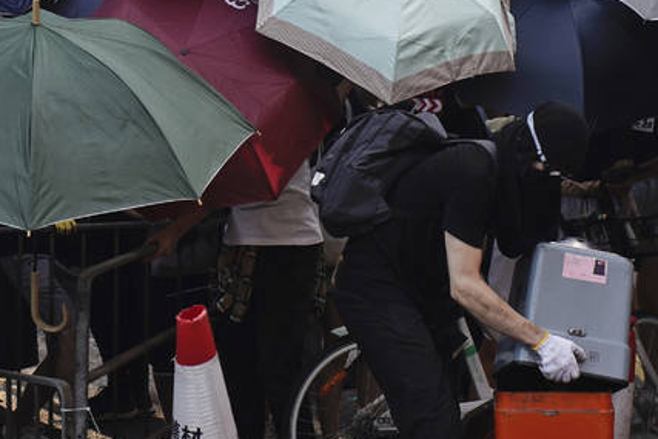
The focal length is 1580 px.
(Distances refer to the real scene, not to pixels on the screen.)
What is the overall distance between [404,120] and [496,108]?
1041 millimetres

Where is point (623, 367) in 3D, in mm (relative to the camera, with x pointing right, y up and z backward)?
(949, -478, -5222)

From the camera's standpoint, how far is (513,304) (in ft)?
17.8

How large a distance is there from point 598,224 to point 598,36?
0.87m

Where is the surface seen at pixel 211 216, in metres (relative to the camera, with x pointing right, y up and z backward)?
(-0.47, 0.01, -6.38)

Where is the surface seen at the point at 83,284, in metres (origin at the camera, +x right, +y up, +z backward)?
(-0.87, -0.23, -5.55)

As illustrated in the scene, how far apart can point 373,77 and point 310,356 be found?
4.51ft

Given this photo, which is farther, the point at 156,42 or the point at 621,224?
the point at 621,224

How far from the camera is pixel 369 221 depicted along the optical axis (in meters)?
5.39

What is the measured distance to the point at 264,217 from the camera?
6.18 meters

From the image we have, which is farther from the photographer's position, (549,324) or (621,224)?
(621,224)

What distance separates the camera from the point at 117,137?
4800 mm

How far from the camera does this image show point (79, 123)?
4771 mm

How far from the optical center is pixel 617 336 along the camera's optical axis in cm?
525

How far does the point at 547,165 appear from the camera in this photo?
16.8 ft

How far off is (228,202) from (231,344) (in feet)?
2.89

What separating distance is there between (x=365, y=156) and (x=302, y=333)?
1.14 m

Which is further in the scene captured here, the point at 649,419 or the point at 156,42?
the point at 649,419

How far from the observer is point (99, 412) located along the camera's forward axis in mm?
7037

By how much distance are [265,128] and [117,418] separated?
1.86 meters

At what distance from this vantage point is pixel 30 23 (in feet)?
16.6
